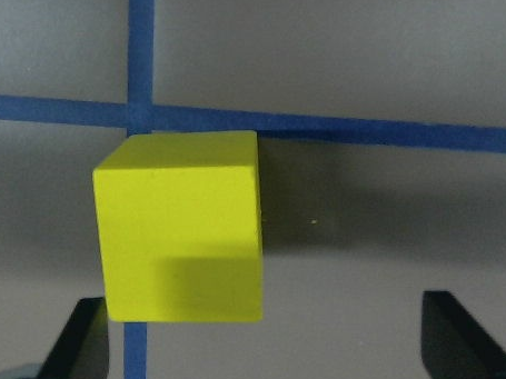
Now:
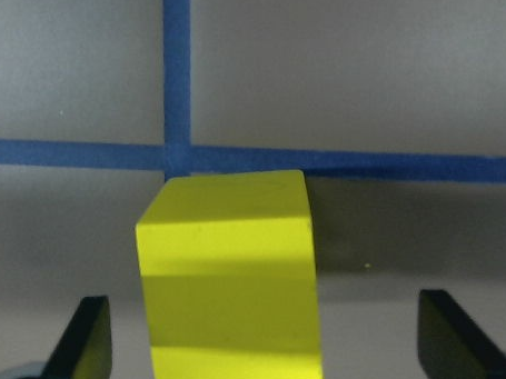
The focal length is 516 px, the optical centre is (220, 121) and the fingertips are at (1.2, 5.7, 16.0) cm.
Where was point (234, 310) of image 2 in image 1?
[181, 250]
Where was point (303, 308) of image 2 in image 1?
[245, 251]
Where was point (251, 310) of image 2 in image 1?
[198, 250]
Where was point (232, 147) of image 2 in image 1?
[192, 107]
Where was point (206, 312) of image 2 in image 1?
[155, 252]
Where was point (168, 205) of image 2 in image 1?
[126, 154]
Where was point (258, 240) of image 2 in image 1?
[206, 186]
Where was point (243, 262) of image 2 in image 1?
[191, 206]
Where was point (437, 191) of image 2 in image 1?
[379, 154]
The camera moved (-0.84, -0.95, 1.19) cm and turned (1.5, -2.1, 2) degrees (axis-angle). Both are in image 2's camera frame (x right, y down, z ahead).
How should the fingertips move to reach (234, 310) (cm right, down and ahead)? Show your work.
In image 1: (181, 250)
Lens distortion: small
With the camera's turn undone = (181, 250) rotated by (-1.5, 2.1, -2) degrees = (205, 265)
Shift in y = 265 - 310 = -45 px
Pixels from centre = 265 - 121 = 144 px
Depth = (focal length * move down - pixels from centre * move ahead) / shift = (516 * (-0.95) - 144 * 1.19) / (-45) = (-490.2 - 171.36) / (-45) = -661.56 / (-45) = 14.7 cm
Right of the camera = (x - centre x) * depth / focal length = (234 - 220) * 14.7 / 516 = 0.4 cm
Down from the camera = (y - centre y) * depth / focal length = (310 - 121) * 14.7 / 516 = 5.4 cm
Offset = (right, down, depth) - fingertips = (0.4, 5.4, 14.7) - (1.2, 5.7, 16.0) = (-0.8, -0.3, -1.3) cm
Is that point where the fingertips would close? yes
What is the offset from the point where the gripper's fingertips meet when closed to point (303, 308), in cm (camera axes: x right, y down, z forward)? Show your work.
In image 1: (245, 251)
Lens distortion: small
With the camera's turn undone = (245, 251) rotated by (-1.5, 2.1, -2) degrees = (269, 265)
Shift in y = 265 - 308 = -43 px
Pixels from centre = 265 - 121 = 144 px
Depth = (focal length * move down - pixels from centre * move ahead) / shift = (516 * (-0.95) - 144 * 1.19) / (-43) = (-490.2 - 171.36) / (-43) = -661.56 / (-43) = 15.4 cm
Right of the camera = (x - centre x) * depth / focal length = (303 - 220) * 15.4 / 516 = 2.5 cm
Down from the camera = (y - centre y) * depth / focal length = (308 - 121) * 15.4 / 516 = 5.6 cm
Offset = (right, down, depth) - fingertips = (2.5, 5.6, 15.4) - (1.2, 5.7, 16.0) = (1.3, -0.1, -0.6) cm
Is that point where the fingertips would close? yes
